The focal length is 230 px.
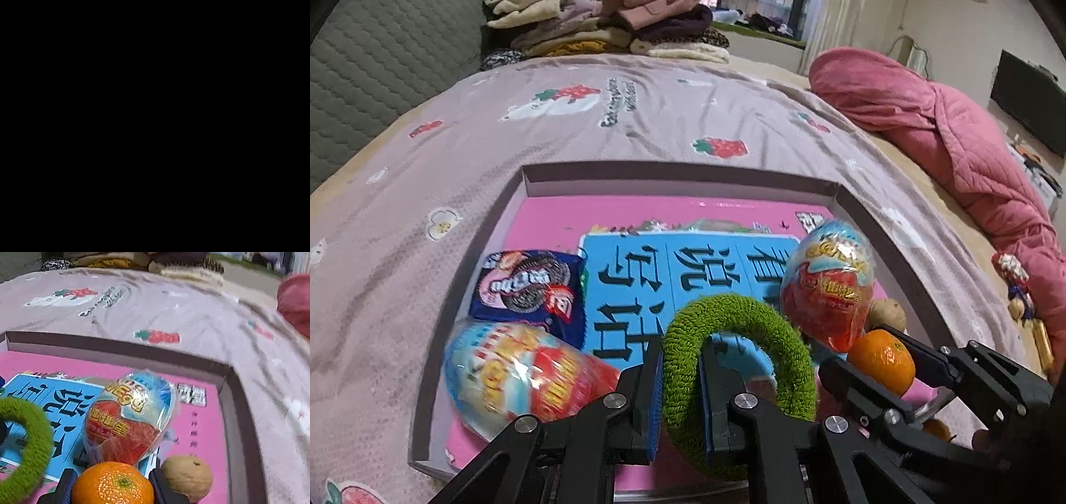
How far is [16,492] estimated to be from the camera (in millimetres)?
88

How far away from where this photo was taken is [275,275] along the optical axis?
232.3 cm

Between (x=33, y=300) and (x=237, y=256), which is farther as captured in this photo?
(x=237, y=256)

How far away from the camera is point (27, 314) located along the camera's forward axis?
1.270 ft

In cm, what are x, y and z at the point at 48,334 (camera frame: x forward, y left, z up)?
(26.6, 13.4, 6.1)

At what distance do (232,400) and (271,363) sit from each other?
0.180 m

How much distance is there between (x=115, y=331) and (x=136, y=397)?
0.804ft

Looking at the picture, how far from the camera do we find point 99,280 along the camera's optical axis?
0.663 metres

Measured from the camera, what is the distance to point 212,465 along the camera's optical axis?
0.518 ft

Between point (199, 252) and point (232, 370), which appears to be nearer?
point (232, 370)

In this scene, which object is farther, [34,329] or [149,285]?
[149,285]

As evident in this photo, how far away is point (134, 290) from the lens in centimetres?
58.9

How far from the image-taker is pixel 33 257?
100.0 centimetres

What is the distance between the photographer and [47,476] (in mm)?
126

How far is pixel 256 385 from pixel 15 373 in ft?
0.987

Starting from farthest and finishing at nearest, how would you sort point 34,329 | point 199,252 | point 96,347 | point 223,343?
1. point 199,252
2. point 223,343
3. point 34,329
4. point 96,347

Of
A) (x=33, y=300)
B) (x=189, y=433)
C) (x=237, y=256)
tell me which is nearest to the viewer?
(x=189, y=433)

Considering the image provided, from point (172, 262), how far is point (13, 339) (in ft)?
3.204

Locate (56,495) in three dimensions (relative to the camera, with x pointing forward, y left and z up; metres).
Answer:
(0.079, 0.040, -0.048)

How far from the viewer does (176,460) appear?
12.6cm

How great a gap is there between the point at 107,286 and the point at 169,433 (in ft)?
1.763

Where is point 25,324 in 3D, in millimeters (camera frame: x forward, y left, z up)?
(344, 220, 104)

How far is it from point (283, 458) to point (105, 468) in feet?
0.557
